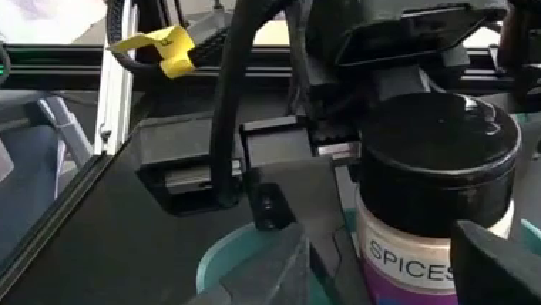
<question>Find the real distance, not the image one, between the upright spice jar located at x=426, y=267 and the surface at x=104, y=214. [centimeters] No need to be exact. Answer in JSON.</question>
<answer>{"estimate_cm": 28}</answer>
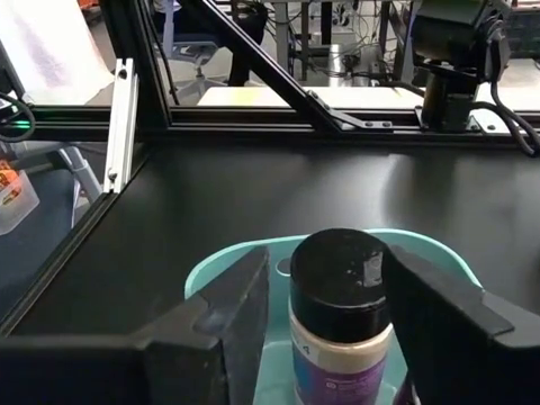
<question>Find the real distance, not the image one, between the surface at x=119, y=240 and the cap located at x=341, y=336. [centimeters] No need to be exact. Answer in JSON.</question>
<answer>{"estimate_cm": 26}</answer>
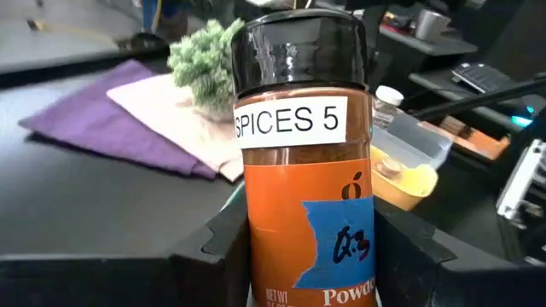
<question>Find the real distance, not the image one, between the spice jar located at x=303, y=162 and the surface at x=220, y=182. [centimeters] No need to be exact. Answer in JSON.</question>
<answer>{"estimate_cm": 29}</answer>
